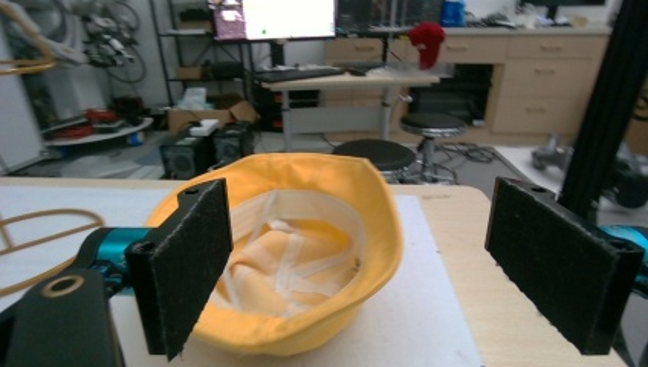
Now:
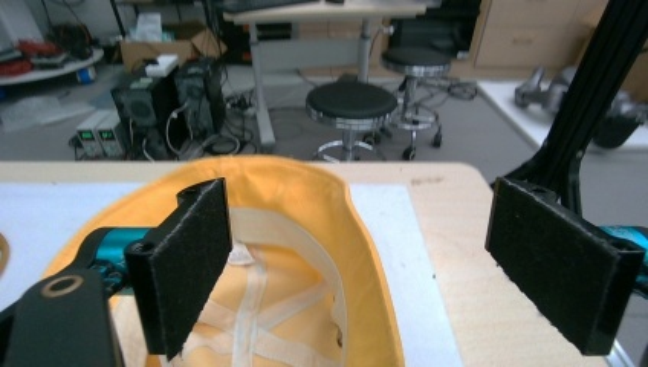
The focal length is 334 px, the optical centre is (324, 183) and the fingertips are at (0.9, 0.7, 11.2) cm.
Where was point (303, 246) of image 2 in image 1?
[334, 215]
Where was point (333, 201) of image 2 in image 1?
[359, 176]
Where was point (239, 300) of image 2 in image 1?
[281, 253]
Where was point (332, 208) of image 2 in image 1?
[358, 182]
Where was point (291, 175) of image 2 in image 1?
[324, 163]
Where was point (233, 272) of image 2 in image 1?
[275, 234]
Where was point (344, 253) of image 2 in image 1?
[369, 214]
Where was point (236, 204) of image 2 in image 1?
[281, 186]
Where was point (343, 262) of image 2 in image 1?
[368, 220]
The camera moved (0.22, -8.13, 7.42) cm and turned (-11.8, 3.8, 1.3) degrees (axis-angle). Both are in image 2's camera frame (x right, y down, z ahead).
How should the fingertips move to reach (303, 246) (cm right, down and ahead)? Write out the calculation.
In image 1: (334, 215)
Lens distortion: small
Without the rotation = (334, 215) rotated by (11.8, -3.8, -1.3) degrees = (312, 146)
Parallax in y = 146 - 246 = -100 px
Pixels from centre = 146 - 183 = -37 px
Depth = (focal length · move down - pixels from centre · move ahead) / parallax = (334 · (-8.13) - (-37) · 7.42) / (-100) = (-2715.42 - (-274.54)) / (-100) = -2440.88 / (-100) = 24.4 cm
Right of the camera = (x - centre x) · depth / focal length = (303 - 324) · 24.4 / 334 = -1.5 cm
Down from the camera = (y - centre y) · depth / focal length = (246 - 183) · 24.4 / 334 = 4.6 cm
Offset = (right, down, depth) - fingertips = (-1.5, 4.6, 24.4) - (0.9, 0.7, 11.2) = (-2.4, 3.9, 13.2) cm
Between the fingers? no
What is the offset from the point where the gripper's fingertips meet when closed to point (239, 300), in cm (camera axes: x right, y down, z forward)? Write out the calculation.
In image 1: (281, 253)
Lens distortion: small
Without the rotation = (281, 253) rotated by (11.8, -3.8, -1.3) degrees = (260, 185)
Parallax in y = 185 - 300 = -115 px
Pixels from centre = 185 - 183 = 2 px
Depth = (focal length · move down - pixels from centre · move ahead) / parallax = (334 · (-8.13) - 2 · 7.42) / (-115) = (-2715.42 - 14.84) / (-115) = -2730.26 / (-115) = 23.7 cm
Right of the camera = (x - centre x) · depth / focal length = (239 - 324) · 23.7 / 334 = -6.0 cm
Down from the camera = (y - centre y) · depth / focal length = (300 - 183) · 23.7 / 334 = 8.3 cm
Offset = (right, down, depth) - fingertips = (-6.0, 8.3, 23.7) - (0.9, 0.7, 11.2) = (-6.9, 7.6, 12.5) cm
Between the fingers? no
